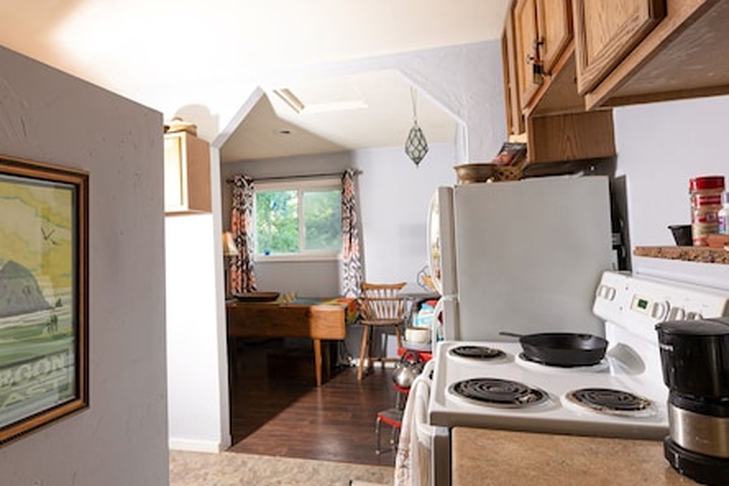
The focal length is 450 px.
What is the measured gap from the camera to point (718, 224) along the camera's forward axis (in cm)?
89

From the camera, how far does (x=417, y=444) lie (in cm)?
150

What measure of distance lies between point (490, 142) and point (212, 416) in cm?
241

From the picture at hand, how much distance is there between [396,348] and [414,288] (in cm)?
70

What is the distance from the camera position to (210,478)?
8.47ft

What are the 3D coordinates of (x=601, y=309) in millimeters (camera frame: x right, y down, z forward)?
(842, 236, 1711)

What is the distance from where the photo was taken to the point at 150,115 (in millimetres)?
1559

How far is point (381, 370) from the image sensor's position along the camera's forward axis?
191 inches

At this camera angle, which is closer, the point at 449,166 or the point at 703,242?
the point at 703,242

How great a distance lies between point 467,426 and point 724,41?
0.90 metres

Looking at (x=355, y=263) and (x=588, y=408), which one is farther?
(x=355, y=263)

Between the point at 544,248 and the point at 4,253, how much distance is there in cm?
182

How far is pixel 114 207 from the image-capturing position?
1.39m

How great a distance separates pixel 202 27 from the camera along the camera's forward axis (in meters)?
2.17

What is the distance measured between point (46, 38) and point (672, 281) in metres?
2.88

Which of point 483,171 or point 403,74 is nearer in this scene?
point 483,171

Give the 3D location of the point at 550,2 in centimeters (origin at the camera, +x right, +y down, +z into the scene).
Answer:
(56, -73, 140)

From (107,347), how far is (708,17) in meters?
1.58

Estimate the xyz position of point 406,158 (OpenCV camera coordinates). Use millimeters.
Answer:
(459, -977, 5250)

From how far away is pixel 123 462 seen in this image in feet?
4.61

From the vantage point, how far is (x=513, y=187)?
1.95m

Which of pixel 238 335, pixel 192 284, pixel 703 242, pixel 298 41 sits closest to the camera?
pixel 703 242

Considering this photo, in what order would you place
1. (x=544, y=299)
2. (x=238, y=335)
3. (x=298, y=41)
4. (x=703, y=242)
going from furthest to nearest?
(x=238, y=335)
(x=298, y=41)
(x=544, y=299)
(x=703, y=242)
